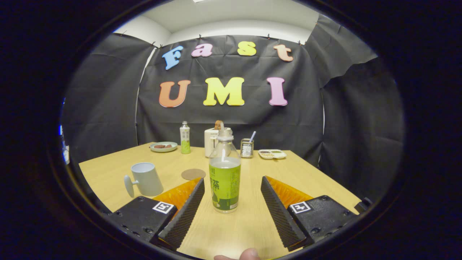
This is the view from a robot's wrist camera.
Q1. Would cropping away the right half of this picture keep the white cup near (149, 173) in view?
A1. Yes

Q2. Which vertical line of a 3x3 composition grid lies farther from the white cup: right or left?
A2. Right

